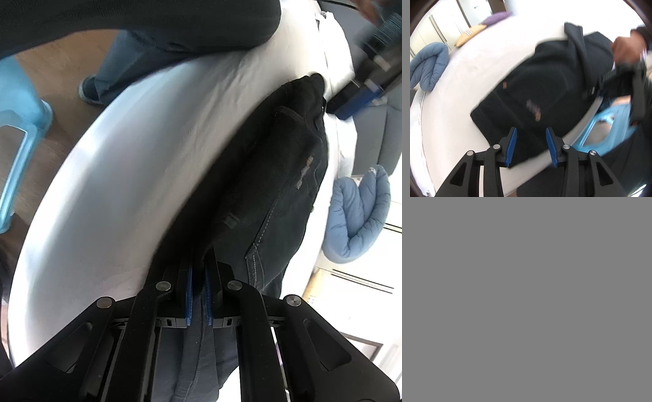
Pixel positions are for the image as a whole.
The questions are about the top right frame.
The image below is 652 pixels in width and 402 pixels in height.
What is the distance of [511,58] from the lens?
30.4 centimetres

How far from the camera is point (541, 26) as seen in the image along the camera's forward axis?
417 mm

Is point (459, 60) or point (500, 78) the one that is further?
point (459, 60)

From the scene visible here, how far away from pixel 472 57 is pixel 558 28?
0.51 metres

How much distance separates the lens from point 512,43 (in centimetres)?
36.2

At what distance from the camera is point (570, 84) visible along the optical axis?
18.2cm

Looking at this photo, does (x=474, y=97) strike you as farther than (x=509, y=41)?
No

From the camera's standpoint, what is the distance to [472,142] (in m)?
0.20

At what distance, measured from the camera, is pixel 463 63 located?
396 millimetres

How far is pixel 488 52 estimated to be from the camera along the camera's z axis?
0.38m

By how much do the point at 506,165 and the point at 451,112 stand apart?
0.35m

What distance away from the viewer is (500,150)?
0.246 feet

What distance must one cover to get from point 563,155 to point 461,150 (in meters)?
0.28

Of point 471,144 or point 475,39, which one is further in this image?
point 475,39

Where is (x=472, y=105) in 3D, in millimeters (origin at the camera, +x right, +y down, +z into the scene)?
(-181, 5, 246)

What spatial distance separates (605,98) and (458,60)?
0.81m

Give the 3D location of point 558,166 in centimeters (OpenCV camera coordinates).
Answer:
(2.3, 5.4, 6.5)
